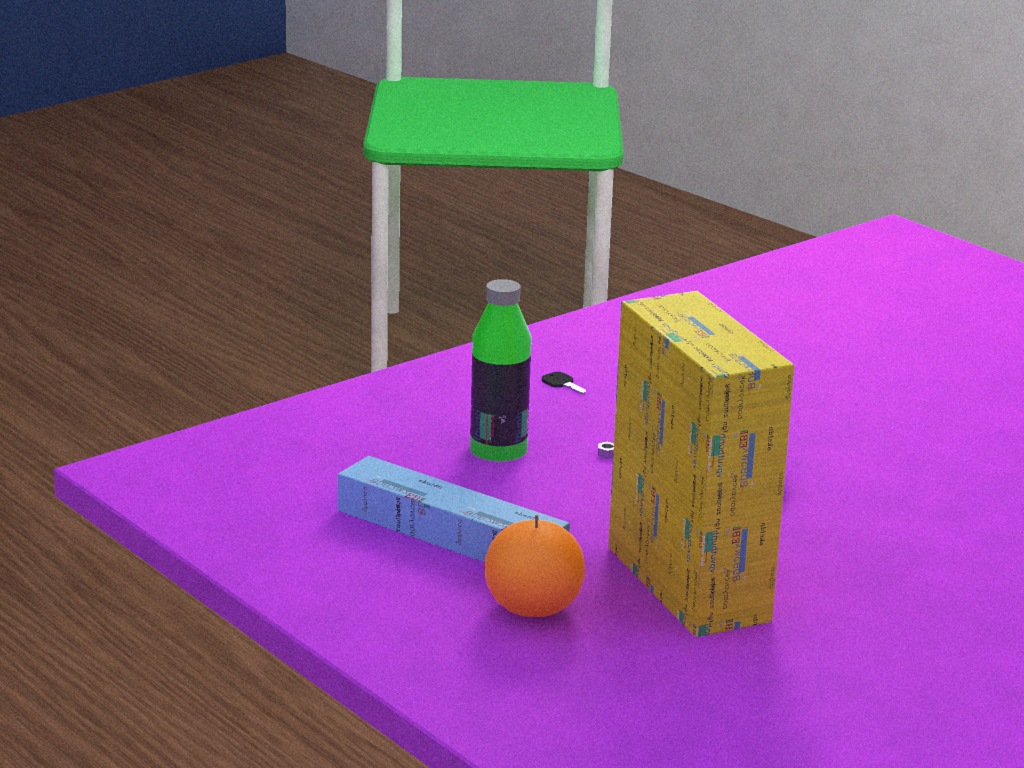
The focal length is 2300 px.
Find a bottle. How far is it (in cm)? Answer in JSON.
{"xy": [500, 376], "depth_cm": 203.2}
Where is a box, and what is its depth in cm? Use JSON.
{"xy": [699, 460], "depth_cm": 174.3}
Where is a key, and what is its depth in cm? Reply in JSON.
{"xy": [561, 381], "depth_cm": 222.2}
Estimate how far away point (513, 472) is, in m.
2.05
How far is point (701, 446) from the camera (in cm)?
173.6
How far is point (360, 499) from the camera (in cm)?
195.0
